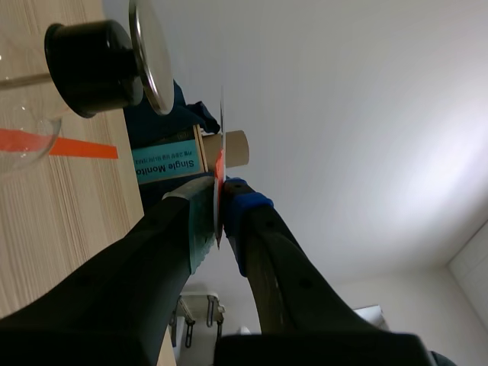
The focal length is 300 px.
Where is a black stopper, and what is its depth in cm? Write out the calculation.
Location: (90, 60)
Opposite edges: (82, 25), (104, 110)
Apparent size = sqrt((104 - 82)^2 + (110 - 25)^2) = 88 px
Actual size: about 3.4 cm
Distance from the camera = focal length * actual size / apparent size = 300 * 3.4 / 88 = 11.6 cm
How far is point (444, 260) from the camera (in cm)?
231.2
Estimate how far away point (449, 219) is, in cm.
183.2
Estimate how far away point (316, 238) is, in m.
1.813
